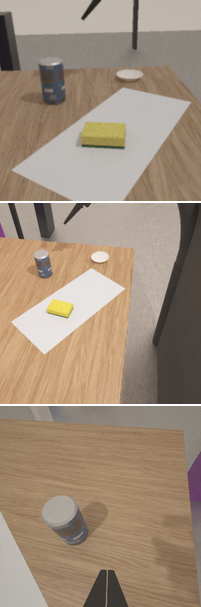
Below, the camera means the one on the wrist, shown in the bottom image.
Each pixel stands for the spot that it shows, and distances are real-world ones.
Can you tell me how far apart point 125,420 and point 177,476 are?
6.344ft

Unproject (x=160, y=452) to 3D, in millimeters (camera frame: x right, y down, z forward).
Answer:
(225, -201, 477)

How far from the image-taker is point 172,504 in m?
0.356

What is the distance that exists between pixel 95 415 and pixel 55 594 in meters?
2.470

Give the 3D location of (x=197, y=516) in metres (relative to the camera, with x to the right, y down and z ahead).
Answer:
(0.790, 0.079, 1.028)

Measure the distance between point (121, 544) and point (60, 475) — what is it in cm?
31.1

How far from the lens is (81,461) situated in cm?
49.0

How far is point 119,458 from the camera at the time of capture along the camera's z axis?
479 mm

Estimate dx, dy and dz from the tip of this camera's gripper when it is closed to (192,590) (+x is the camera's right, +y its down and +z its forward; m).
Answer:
(0.175, 0.115, 0.154)

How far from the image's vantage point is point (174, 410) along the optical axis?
6.498ft

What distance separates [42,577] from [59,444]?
497mm

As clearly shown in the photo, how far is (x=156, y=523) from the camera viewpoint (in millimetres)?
330

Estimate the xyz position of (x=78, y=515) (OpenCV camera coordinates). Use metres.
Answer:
(-0.041, 0.016, 0.243)

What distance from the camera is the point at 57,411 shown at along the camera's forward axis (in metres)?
2.300

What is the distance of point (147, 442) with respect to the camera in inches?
20.34

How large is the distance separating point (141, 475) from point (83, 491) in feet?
0.645

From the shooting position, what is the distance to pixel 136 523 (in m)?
0.336

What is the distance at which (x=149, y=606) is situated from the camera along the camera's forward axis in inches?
9.61

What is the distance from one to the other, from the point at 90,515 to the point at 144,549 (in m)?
0.161
